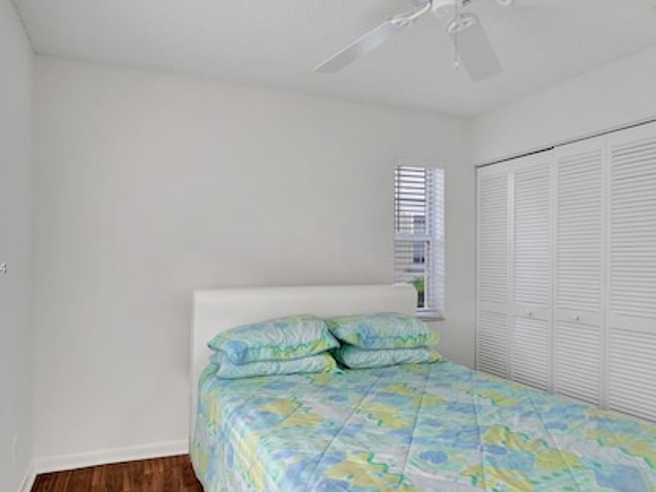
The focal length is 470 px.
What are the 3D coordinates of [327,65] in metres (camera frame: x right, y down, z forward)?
(-0.01, -0.78, 2.08)

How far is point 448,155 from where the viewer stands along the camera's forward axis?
396 centimetres

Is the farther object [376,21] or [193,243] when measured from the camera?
[193,243]

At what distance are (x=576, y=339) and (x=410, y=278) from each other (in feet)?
4.10

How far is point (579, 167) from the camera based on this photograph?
318 cm

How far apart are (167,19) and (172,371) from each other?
80.6 inches

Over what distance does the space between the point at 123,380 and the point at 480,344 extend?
277 cm

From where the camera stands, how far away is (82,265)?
278cm

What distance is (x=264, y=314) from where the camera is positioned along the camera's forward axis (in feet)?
9.54

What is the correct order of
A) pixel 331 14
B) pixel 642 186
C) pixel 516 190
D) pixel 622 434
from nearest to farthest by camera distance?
pixel 622 434, pixel 331 14, pixel 642 186, pixel 516 190

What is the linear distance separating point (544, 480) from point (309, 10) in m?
2.17

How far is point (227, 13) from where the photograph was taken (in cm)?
231

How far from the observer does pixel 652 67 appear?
9.07ft

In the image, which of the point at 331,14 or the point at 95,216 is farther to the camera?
the point at 95,216

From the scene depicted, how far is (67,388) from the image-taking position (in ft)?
8.86

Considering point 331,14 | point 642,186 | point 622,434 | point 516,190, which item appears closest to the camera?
point 622,434

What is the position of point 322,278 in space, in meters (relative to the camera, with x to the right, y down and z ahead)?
(-0.05, 0.24, 3.45)

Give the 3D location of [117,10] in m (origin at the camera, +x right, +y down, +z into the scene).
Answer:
(-1.02, -1.13, 2.28)

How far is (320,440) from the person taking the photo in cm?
162

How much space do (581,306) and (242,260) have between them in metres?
2.27

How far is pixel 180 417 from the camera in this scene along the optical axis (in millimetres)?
2972

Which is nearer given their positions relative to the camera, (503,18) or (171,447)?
(503,18)

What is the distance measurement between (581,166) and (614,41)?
77 cm
